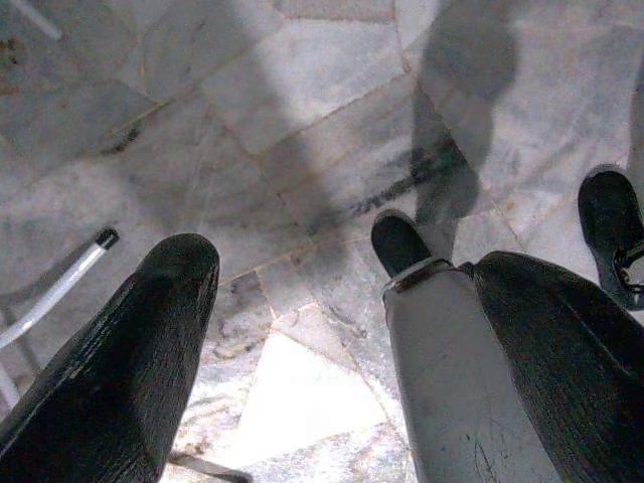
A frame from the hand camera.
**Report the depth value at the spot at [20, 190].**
around 71.9 cm

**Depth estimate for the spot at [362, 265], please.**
around 63.6 cm

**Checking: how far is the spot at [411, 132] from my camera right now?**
around 60.8 cm

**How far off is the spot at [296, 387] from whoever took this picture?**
around 66.9 cm

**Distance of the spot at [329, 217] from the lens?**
around 63.7 cm

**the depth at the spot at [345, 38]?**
around 60.8 cm

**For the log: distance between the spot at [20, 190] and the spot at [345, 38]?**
around 62.0 cm

